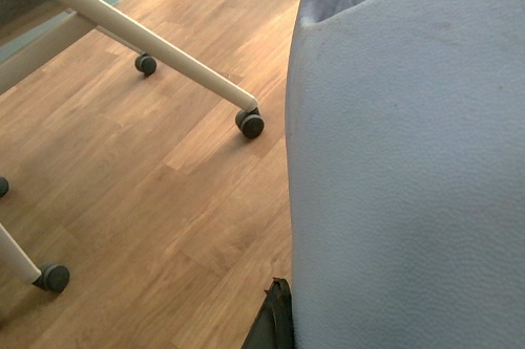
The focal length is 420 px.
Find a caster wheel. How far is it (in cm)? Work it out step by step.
Location: (250, 124)
Edge pixels: (244, 111), (257, 137)
Size in the image = √((257 - 244)² + (137 - 111)²) = 29 px
Real size ≈ 5.5 cm
Depth = focal length · real size / size in the image = 420 · 5.5 / 29 = 79.7 cm
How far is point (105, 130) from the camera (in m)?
1.074
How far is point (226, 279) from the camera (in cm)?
65.6
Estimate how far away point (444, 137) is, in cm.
6.3
